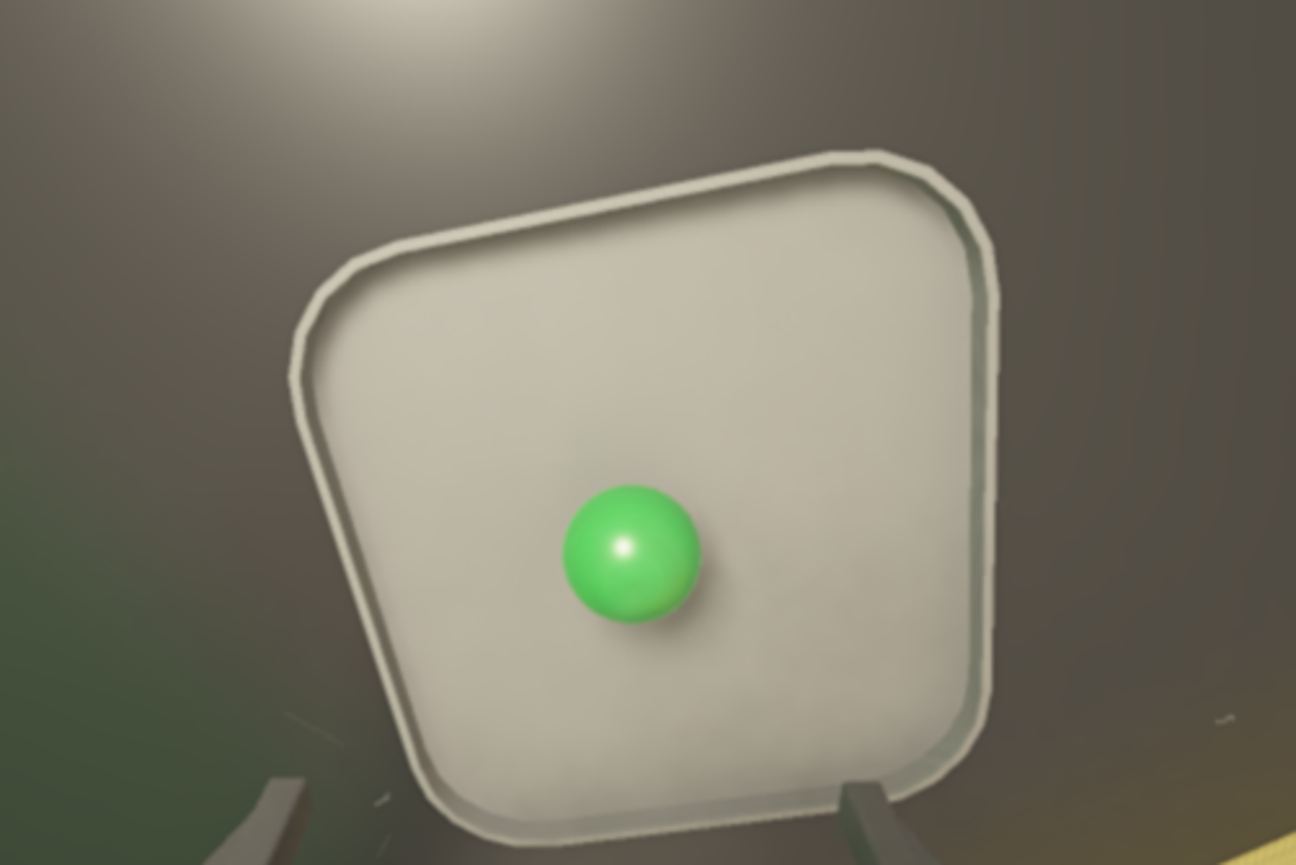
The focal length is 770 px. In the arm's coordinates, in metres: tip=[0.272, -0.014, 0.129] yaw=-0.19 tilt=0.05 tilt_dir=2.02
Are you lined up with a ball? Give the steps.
Ball: pixel (631, 553)
Spot straight below the gripper: (586, 578)
Gap right in the picture ≈ 0.012 m
Gap up in the picture ≈ 0.026 m
Picture right, in the arm's axes = (cos(yaw), sin(yaw)) = (cos(-0.19), sin(-0.19)) = (0.982, -0.189)
Picture up, in the arm's axes = (-sin(yaw), cos(yaw)) = (0.189, 0.982)
Move = gap right × picture right + gap up × picture up = 0.012 × (0.982, -0.189) + 0.026 × (0.189, 0.982) = (0.017, 0.023) m
New position = tip + move = (0.272, -0.014) + (0.017, 0.023) = (0.289, 0.009) m
Distance to move = √(0.017² + 0.023²) = 0.029 m
Lined up (within 0.02 m)? 0.029 ≥ 0.02, so no
